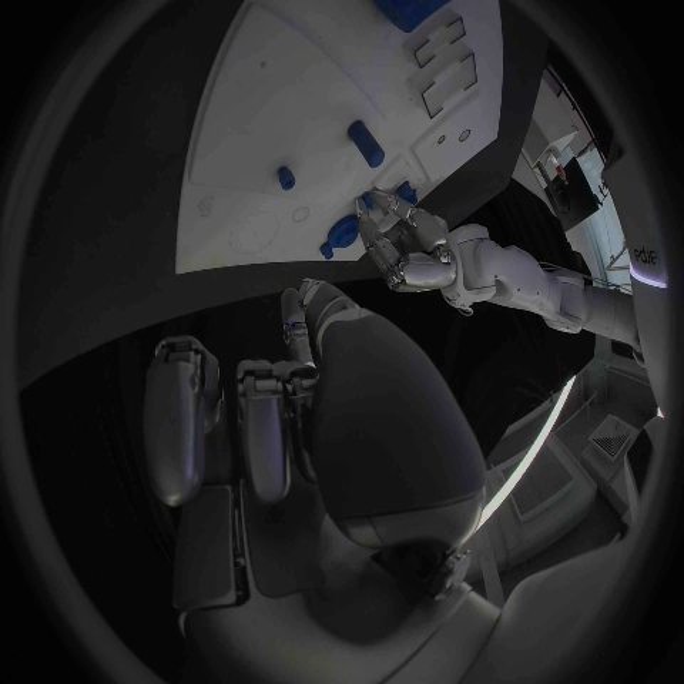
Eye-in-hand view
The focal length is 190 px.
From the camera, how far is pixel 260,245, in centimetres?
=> 23.3 centimetres
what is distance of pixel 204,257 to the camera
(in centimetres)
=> 18.6 centimetres
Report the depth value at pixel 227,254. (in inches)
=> 8.2 inches
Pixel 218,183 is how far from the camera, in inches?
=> 4.4 inches
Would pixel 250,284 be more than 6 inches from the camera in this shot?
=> Yes
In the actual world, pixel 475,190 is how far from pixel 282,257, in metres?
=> 0.530 metres
